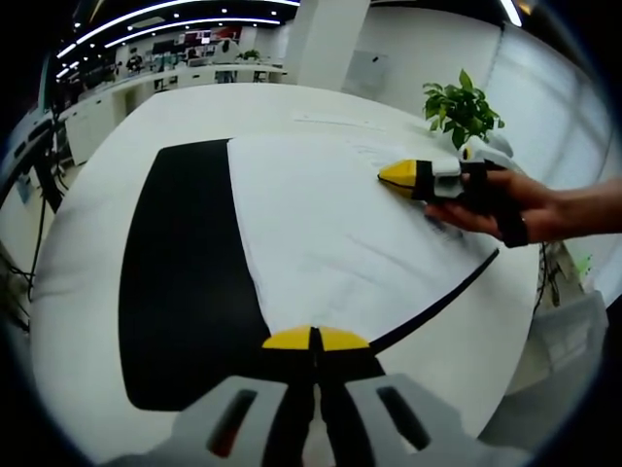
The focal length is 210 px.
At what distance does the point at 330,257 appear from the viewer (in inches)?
6.35

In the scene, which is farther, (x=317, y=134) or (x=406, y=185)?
(x=317, y=134)

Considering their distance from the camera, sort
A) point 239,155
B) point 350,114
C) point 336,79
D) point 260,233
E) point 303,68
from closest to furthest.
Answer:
point 260,233
point 239,155
point 350,114
point 303,68
point 336,79

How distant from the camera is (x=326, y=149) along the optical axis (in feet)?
0.971

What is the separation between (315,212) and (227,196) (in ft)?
0.293

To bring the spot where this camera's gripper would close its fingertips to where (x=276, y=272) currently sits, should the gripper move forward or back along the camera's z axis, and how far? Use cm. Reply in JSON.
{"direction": "forward", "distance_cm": 2.7}

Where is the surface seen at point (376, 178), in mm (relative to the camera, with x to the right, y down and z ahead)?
(86, -75, 264)

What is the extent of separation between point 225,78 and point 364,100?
4008mm

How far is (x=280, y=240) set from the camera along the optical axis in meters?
0.163

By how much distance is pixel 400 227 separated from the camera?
204 mm

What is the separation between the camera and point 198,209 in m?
0.170

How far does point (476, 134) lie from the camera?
542mm

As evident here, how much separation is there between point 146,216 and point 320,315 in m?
0.181

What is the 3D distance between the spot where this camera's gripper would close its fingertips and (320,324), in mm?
8

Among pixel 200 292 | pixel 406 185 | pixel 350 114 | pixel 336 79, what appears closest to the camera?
pixel 200 292

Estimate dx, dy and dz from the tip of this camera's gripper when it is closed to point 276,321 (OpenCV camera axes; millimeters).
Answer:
(-27, -3, 4)

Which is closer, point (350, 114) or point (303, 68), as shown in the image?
point (350, 114)

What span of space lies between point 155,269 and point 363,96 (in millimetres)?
3617

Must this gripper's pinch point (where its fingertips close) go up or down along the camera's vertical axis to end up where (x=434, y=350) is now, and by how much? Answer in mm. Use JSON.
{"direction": "down", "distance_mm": 37}

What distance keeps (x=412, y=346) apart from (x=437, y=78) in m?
2.940

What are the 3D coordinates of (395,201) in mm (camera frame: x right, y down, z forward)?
(100, -39, 235)

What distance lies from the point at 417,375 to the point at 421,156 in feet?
1.615

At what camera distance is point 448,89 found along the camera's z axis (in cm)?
55.9

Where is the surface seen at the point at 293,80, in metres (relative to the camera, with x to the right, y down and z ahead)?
(-0.264, -2.066, 2.195)

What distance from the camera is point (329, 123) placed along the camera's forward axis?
0.428 m

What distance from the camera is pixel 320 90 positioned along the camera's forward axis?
80.9cm

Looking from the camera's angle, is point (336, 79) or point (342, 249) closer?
point (342, 249)
